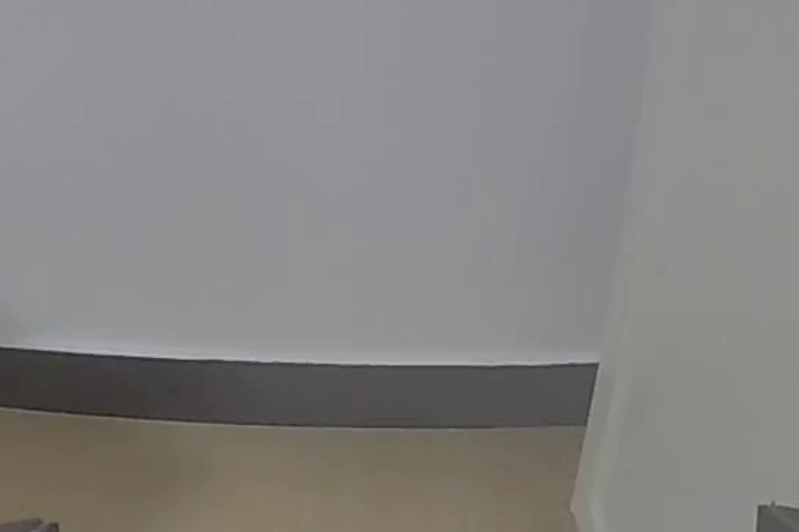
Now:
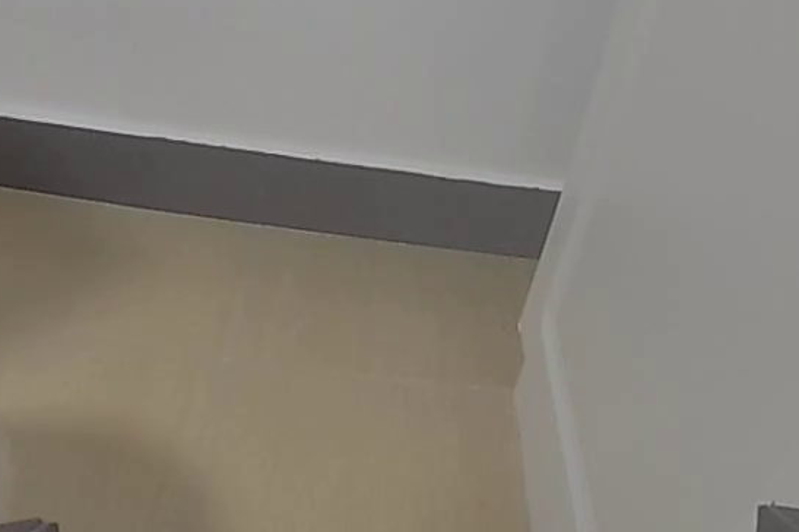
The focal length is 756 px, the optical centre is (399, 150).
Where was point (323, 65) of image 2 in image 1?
[360, 280]
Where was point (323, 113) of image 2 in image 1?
[366, 322]
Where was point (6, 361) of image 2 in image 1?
out of view
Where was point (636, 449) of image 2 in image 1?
out of view
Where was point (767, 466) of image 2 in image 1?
out of view
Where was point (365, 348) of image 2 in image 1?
out of view
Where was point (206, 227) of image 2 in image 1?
[268, 436]
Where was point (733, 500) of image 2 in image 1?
out of view
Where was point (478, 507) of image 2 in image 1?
out of view
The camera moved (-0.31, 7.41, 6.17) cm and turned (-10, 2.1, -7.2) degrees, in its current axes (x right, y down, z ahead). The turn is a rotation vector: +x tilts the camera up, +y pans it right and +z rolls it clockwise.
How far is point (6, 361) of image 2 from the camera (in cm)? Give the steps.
Same point in image 1: out of view, so can't triangulate
Depth by eye ~ 60.3 cm
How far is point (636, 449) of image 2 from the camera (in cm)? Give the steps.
Same point in image 1: out of view, so can't triangulate
Depth by eye ~ 35.4 cm
